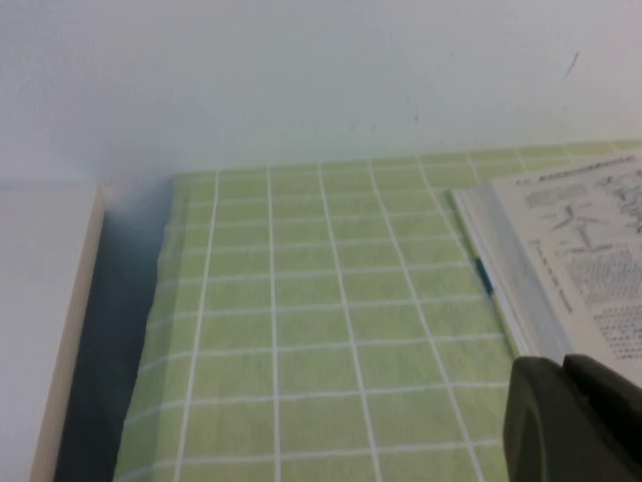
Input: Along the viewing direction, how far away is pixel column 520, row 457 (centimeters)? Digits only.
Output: 10.4
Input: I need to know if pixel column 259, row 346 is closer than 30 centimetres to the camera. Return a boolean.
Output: false
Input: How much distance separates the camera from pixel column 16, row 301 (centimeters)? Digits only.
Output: 44.7
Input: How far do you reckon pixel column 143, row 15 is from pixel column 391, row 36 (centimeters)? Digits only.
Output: 21.4
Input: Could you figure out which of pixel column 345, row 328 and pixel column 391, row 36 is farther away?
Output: pixel column 391, row 36
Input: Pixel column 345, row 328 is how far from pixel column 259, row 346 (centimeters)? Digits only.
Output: 5.8
